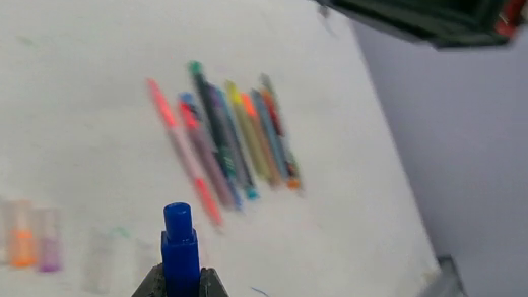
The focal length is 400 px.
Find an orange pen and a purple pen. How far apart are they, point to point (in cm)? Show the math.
Orange pen: pixel (23, 255), depth ≈ 23.5 cm
Purple pen: pixel (48, 216), depth ≈ 25.1 cm
Difference in the image plane ≈ 2.5 cm
Depth difference = 25.1 − 23.5 = 1.6 cm
Distance = √(difference in the image plane² + depth difference²) = √(2.5² + 1.6²) = 3.0 cm
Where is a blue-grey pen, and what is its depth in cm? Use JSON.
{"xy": [267, 124], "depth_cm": 42.4}
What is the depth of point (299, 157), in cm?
46.3
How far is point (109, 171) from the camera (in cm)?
29.0
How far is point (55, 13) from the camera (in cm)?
29.2
